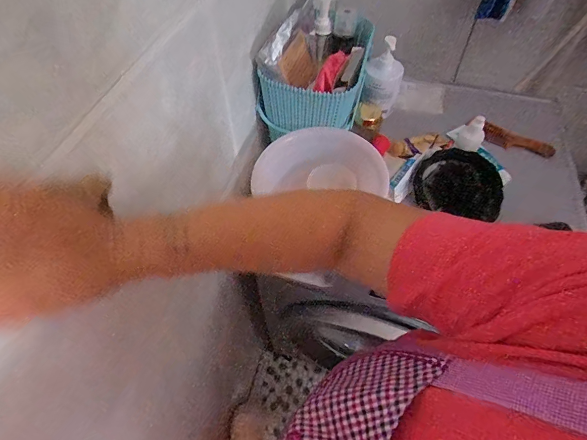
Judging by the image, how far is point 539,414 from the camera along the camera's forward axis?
0.178 metres

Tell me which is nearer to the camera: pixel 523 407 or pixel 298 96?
pixel 523 407

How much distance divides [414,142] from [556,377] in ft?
2.023

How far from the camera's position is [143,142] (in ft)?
1.190

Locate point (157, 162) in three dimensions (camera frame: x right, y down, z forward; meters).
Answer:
(-0.150, -0.064, 0.387)

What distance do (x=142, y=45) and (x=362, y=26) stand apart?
1.578 feet

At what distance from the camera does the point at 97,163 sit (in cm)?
30.1

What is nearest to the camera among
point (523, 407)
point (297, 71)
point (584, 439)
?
point (584, 439)

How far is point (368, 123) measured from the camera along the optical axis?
0.697 meters

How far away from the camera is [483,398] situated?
201 mm

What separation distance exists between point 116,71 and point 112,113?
0.120 feet

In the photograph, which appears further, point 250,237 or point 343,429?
point 250,237

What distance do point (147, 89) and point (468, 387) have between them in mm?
368

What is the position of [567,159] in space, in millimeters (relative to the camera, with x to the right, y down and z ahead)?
(560, -124, 718)

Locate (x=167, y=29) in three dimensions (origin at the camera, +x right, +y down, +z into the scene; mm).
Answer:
(-127, -192, 354)

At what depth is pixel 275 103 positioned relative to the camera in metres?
0.625

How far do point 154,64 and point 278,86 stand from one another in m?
0.274

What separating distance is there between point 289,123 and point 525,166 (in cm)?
50.3

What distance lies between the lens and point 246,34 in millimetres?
557

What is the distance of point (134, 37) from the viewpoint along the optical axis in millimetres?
316

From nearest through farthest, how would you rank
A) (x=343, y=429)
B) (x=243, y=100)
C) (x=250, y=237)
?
(x=343, y=429), (x=250, y=237), (x=243, y=100)

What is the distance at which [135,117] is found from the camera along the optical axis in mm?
344

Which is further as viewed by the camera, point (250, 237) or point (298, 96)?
point (298, 96)
